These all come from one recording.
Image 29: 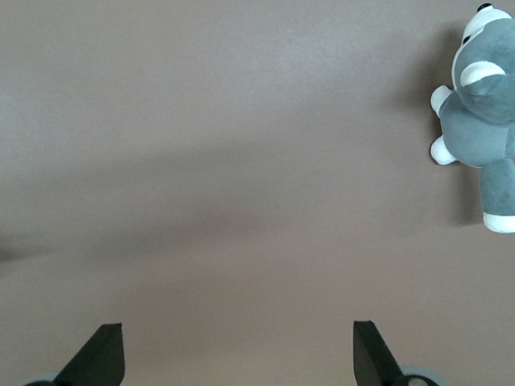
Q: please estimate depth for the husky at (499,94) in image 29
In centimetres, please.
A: 40.7
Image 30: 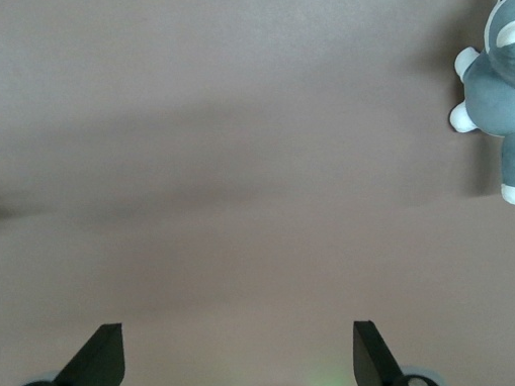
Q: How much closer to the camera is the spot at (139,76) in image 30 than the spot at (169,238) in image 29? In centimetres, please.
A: 8.4
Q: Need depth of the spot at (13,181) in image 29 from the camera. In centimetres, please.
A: 57.6
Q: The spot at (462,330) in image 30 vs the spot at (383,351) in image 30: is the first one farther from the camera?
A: yep
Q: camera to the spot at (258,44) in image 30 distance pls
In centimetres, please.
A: 50.2
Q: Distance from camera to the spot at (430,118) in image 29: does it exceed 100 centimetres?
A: nope
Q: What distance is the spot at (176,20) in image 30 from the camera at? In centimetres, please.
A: 49.2
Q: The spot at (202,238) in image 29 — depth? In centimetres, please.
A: 59.8
